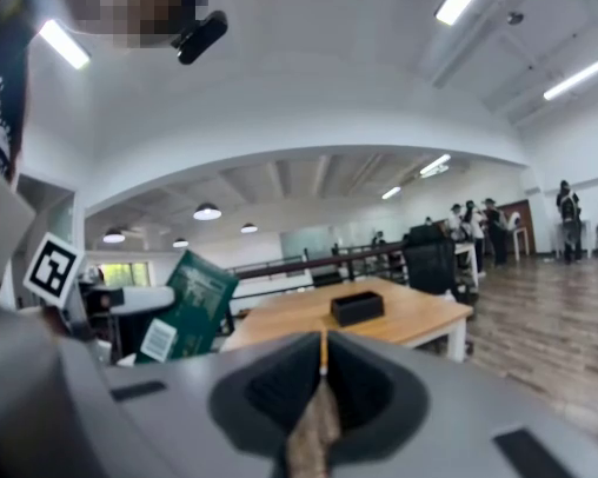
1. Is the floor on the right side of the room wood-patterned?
Yes, the floor there has a wood-plank pattern.
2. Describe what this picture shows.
A wide-angle view from a gripper shows a large white-walled room with a wooden table holding a black box, a green package held or propped at the left, and several people standing in the background.
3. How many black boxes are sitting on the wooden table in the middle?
There is one black box on the table.
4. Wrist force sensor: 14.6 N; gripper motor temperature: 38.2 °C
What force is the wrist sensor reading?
14.6 N
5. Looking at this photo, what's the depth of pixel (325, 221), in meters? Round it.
around 7.4 meters
